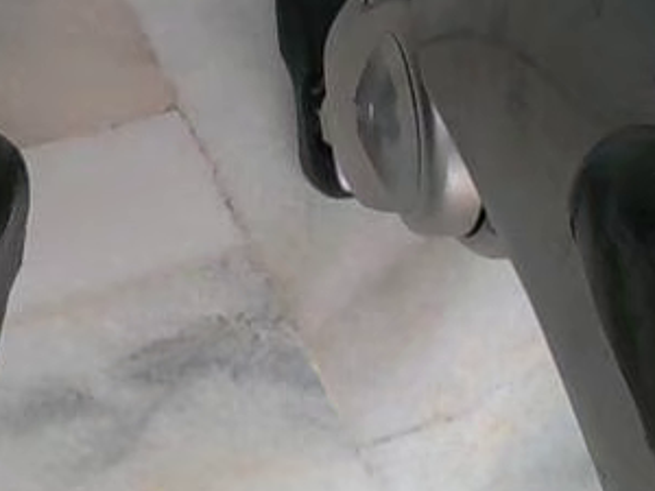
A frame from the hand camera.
Operator: Which of the spot at pixel (25, 400) and the spot at pixel (448, 49) is at the front, depth-wise? Reply in plain English.
Robot: the spot at pixel (448, 49)
Operator: Along the viewing direction, how far away is the spot at pixel (199, 324)? Roughly is fine. Reply in plain English.
Robot: It's roughly 632 millimeters from the lens.
Operator: Between the spot at pixel (560, 38) and the spot at pixel (134, 317), which is nearer the lens? Reply in plain English.
Robot: It's the spot at pixel (560, 38).
Operator: Not the pixel distance, the real one: how far is the spot at pixel (448, 49) from the spot at pixel (25, 400)? Roughly is fine. Reply in plain English.
Robot: Roughly 511 millimeters in a straight line.
Operator: The spot at pixel (110, 409) is how far from the camera? Roughly is fine. Reply in plain English.
Robot: It's roughly 645 millimeters from the lens.
Operator: Can you tell if the spot at pixel (108, 393) is more than 300 millimeters away from the camera? Yes or no?
Robot: Yes
Operator: I'd like to know the distance between the spot at pixel (110, 409) and the spot at pixel (108, 393). Roughly is fine. Reply in plain English.
Robot: That's roughly 12 millimeters.
Operator: Measure the spot at pixel (134, 317) to the spot at pixel (560, 38), straight line. Roughly is fine. Reply in plain English.
Robot: ~501 millimeters
